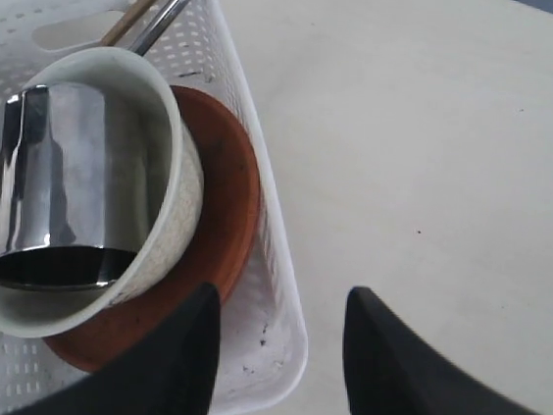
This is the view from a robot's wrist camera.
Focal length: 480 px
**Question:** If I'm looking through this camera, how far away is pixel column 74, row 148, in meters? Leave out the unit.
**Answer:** 0.200

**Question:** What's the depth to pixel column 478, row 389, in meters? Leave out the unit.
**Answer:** 0.075

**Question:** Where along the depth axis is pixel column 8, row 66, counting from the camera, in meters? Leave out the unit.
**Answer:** 0.268

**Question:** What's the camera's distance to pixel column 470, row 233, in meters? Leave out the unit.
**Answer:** 0.274

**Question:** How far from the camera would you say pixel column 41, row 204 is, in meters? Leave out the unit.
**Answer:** 0.191

